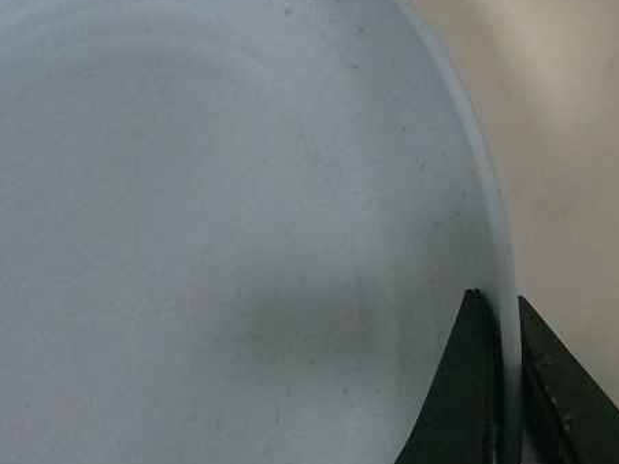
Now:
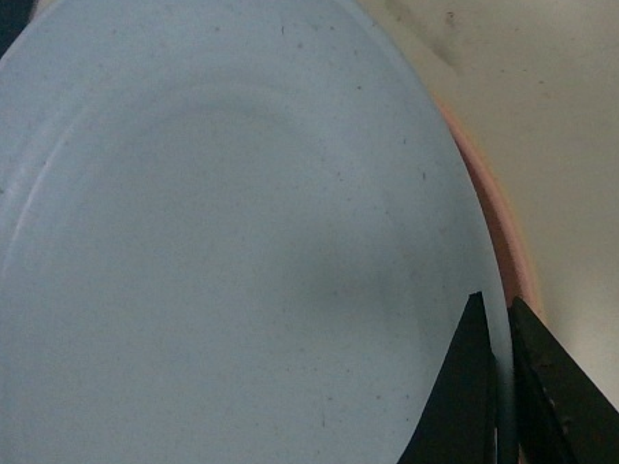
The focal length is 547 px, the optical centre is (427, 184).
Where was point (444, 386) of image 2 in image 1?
on the gripper
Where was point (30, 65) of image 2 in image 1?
out of view
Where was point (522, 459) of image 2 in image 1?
on the gripper
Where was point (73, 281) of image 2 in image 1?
out of view
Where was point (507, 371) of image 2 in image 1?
on the gripper
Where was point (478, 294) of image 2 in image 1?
on the gripper
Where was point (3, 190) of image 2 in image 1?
out of view
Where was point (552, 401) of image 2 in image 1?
on the gripper
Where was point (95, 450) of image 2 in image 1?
out of view
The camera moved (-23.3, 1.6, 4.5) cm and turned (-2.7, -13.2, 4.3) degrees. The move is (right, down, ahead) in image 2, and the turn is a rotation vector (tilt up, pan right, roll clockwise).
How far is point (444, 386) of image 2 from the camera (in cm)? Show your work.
Same point in image 1: it moves with the camera, so can't triangulate
Depth ≈ 7.6 cm
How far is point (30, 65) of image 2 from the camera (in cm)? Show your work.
Same point in image 1: out of view, so can't triangulate
Depth ≈ 17.5 cm
